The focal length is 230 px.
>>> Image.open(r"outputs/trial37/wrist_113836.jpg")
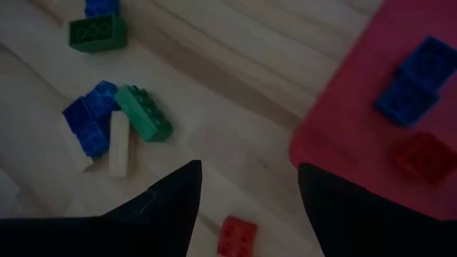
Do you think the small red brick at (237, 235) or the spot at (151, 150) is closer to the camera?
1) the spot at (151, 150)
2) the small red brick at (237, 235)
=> 2
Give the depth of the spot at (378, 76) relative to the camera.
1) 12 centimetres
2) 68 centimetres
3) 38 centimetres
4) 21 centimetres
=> 4
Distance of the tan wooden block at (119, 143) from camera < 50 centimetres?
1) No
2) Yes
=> 2
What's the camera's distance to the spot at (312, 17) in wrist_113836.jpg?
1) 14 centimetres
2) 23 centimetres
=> 2
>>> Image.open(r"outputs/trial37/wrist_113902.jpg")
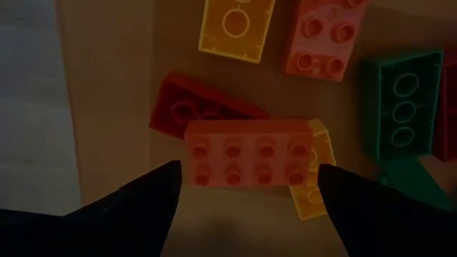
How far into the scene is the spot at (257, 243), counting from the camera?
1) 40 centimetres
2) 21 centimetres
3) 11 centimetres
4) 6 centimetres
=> 2
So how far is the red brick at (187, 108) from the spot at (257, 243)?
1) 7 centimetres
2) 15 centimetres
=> 2
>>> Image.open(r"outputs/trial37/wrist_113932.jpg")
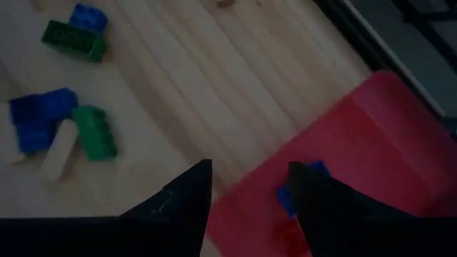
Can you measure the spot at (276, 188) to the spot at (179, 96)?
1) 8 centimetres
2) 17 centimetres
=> 2
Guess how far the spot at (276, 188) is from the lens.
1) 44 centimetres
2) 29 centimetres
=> 2
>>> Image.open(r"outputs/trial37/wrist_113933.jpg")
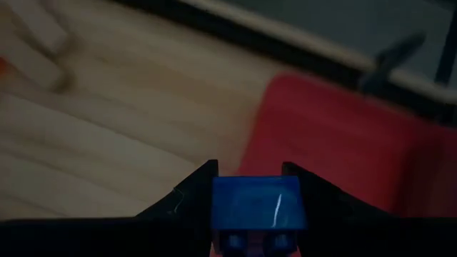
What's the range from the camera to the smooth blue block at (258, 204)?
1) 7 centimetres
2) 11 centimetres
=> 1
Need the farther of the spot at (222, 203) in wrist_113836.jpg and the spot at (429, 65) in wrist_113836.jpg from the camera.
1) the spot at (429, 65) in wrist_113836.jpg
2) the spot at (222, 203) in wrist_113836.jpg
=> 2
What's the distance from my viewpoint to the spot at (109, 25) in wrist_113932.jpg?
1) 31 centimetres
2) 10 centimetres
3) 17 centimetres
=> 1
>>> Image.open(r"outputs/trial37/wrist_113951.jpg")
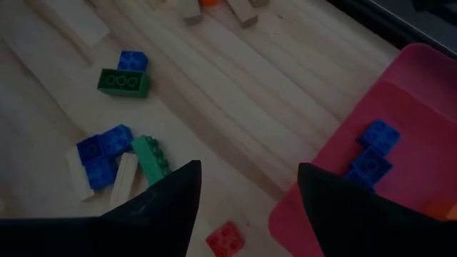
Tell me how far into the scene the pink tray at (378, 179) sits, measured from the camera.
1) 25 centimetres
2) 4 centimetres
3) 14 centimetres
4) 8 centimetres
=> 1
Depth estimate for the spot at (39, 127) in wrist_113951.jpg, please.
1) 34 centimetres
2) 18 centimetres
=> 1
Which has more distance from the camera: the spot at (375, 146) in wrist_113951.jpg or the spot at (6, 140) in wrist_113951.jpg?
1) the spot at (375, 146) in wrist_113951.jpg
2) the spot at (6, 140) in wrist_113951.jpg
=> 2
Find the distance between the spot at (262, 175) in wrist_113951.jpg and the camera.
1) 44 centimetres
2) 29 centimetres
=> 2
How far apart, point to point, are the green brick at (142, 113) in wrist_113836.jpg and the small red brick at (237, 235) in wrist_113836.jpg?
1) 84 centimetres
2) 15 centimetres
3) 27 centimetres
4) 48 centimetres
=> 2
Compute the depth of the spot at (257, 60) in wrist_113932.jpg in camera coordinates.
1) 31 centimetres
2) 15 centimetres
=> 1
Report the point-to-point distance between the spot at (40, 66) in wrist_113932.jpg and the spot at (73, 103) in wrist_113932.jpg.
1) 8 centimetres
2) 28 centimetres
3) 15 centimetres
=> 1
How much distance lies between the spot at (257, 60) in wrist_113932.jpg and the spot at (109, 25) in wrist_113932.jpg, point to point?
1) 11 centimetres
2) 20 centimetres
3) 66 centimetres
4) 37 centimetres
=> 2
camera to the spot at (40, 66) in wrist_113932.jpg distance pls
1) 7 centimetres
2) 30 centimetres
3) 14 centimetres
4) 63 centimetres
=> 2
